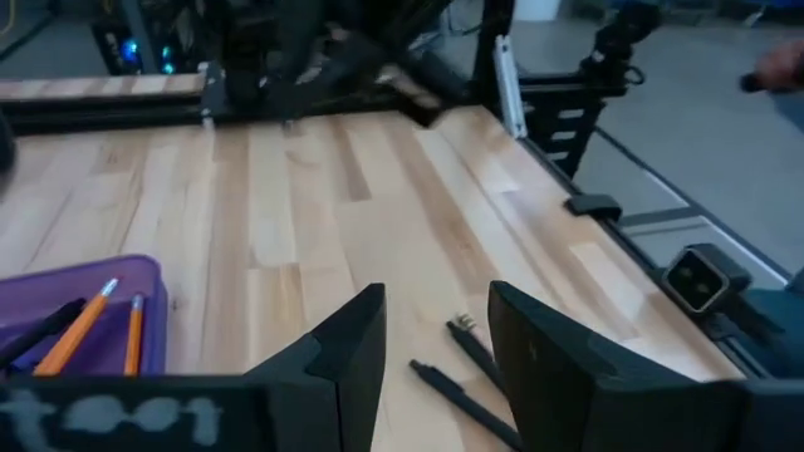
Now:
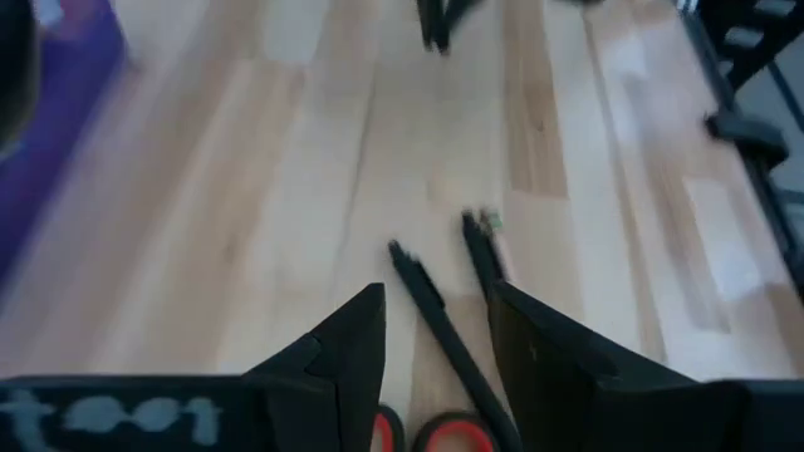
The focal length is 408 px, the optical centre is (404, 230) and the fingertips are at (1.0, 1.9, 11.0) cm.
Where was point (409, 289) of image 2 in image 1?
[435, 387]
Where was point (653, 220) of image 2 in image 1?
[562, 279]
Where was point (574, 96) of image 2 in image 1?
[476, 212]
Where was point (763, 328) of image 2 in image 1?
[658, 326]
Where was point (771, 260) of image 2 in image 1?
[643, 279]
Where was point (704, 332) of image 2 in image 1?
[625, 341]
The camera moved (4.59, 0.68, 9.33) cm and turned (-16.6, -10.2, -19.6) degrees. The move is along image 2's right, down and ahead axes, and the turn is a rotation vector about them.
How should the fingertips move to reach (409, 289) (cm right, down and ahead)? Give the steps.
Same point in image 1: (435, 387)
Lens distortion: small
Without the rotation = (435, 387) rotated by (16.6, 10.2, 19.6) degrees = (471, 278)
Shift in x = 471 - 409 = 62 px
Pixels from centre = 471 - 404 = 67 px
Depth = (focal length * move right - pixels from centre * move ahead) / shift = (408 * 4.59 - 67 * 9.33) / 62 = (1872.72 - 625.11) / 62 = 1247.61 / 62 = 20.1 cm
Right of the camera = (x - centre x) * depth / focal length = (409 - 404) * 20.1 / 408 = 0.2 cm
Down from the camera = (y - centre y) * depth / focal length = (289 - 230) * 20.1 / 408 = 2.9 cm
Offset = (right, down, depth) - fingertips = (0.2, 2.9, 20.1) - (1.0, 1.9, 11.0) = (-0.8, 1.0, 9.1) cm
Between the fingers? no
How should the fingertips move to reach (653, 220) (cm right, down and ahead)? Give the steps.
Same point in image 1: (562, 279)
Lens distortion: small, but the shift is too small to rely on once the turn is undone
Depth: about 25.7 cm
Right of the camera = (x - centre x) * depth / focal length = (653 - 404) * 25.7 / 408 = 15.7 cm
Down from the camera = (y - centre y) * depth / focal length = (220 - 230) * 25.7 / 408 = -0.6 cm
Offset = (right, down, depth) - fingertips = (15.7, -0.6, 25.7) - (1.0, 1.9, 11.0) = (14.7, -2.5, 14.7) cm
Between the fingers? no
